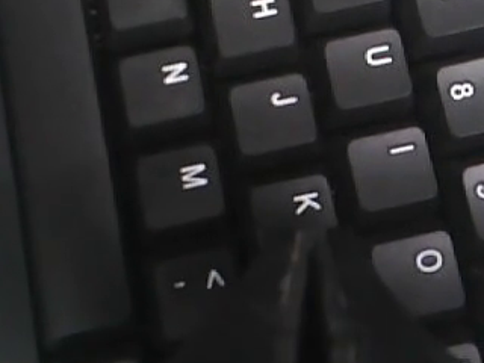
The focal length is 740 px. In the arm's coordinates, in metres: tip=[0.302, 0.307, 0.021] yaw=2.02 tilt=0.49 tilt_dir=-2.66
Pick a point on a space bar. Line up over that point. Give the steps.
Space bar: at (79, 276)
Spot straight below the gripper: (310, 313)
Error right in the picture: about -0.041 m
Error up in the picture: about 0.007 m
Picture right, in the arm's axes = (cos(yaw), sin(yaw)) = (cos(2.02), sin(2.02)) = (-0.434, 0.901)
Picture up, in the arm's axes = (-sin(yaw), cos(yaw)) = (-0.901, -0.434)
Move = error right * picture right + error up * picture up = -0.041 * (-0.434, 0.901) + 0.007 * (-0.901, -0.434) = (0.011, -0.040) m
Goal = tip + move = (0.302, 0.307) + (0.011, -0.040) = (0.313, 0.267) m
Distance to move = sqrt(0.011^2 + (-0.040)^2) = 0.041 m
Lined up already (within 0.02 m)? 0.041 >= 0.02, so no
